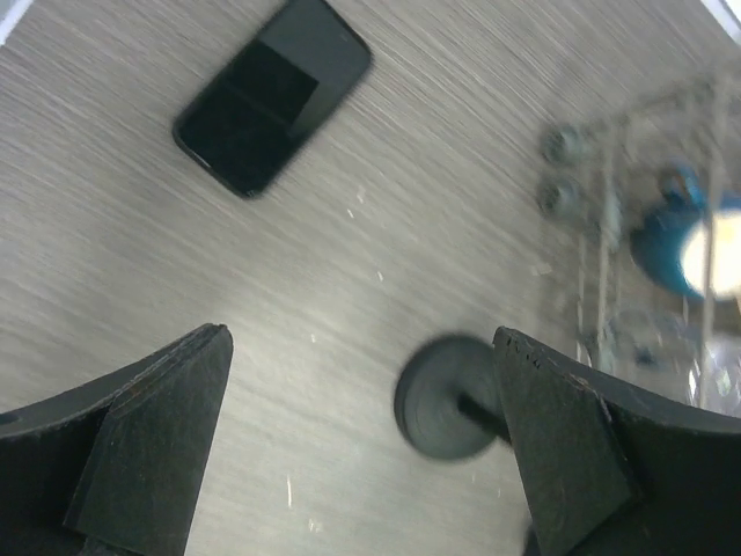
How far would the fingers have to move in a straight line to touch the phone in mm? Digits only.

243

Which side of the fingers is the blue cup on, and how far over in mm? Digits only. Positive means left.

-230

How far back from the lens is the blue cup in mm? Digits only.

342

